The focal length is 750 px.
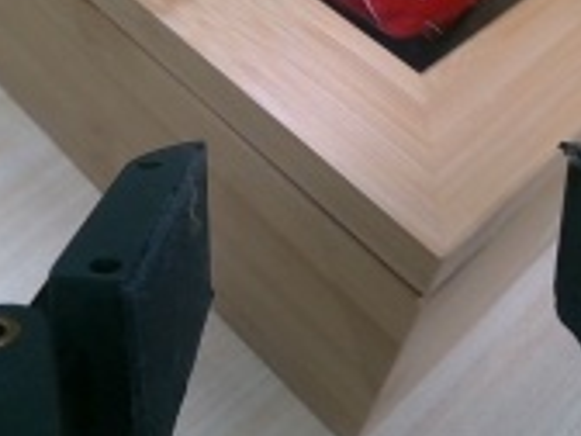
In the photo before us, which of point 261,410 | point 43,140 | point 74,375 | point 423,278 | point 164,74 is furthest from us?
point 43,140

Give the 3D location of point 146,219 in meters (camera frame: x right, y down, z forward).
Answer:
(-0.015, 0.000, 0.082)

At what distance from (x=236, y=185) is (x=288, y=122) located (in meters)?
0.027

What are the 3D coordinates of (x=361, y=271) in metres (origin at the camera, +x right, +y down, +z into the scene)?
(0.011, 0.008, 0.119)

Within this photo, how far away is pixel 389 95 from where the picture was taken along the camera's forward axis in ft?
0.377

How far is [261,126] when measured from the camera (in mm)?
116

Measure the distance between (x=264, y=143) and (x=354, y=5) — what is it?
45 millimetres

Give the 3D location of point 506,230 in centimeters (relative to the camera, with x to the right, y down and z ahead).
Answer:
(3.2, 0.2, 11.1)

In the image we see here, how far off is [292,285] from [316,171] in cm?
3.6

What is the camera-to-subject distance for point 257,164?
0.409 feet

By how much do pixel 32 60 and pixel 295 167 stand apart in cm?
9.9

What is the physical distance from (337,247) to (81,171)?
0.109 metres

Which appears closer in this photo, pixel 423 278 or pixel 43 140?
pixel 423 278

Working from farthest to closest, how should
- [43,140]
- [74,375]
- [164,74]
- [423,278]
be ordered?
1. [43,140]
2. [164,74]
3. [423,278]
4. [74,375]

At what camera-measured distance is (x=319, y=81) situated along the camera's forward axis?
0.379 ft

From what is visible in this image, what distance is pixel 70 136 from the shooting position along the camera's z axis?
0.196 m

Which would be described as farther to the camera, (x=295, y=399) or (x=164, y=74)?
(x=295, y=399)

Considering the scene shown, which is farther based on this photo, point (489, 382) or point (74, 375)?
point (489, 382)

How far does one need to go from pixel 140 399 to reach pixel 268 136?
0.052 m

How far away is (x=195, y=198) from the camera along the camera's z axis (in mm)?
94

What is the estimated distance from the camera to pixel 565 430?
17.8 centimetres

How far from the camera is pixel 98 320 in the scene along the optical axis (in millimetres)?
73

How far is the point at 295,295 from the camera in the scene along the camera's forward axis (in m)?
0.144
